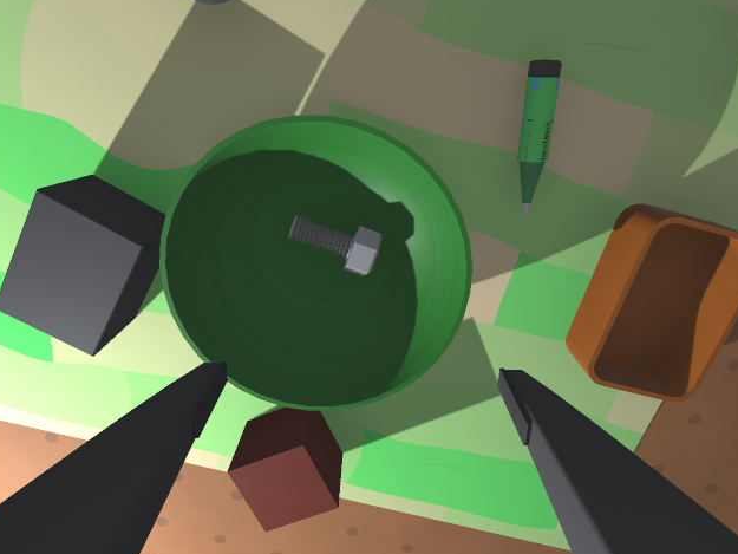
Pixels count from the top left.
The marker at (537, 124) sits 27.5 centimetres from the camera.
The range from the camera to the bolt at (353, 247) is 28.5 centimetres.
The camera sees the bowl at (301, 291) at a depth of 32.2 centimetres.
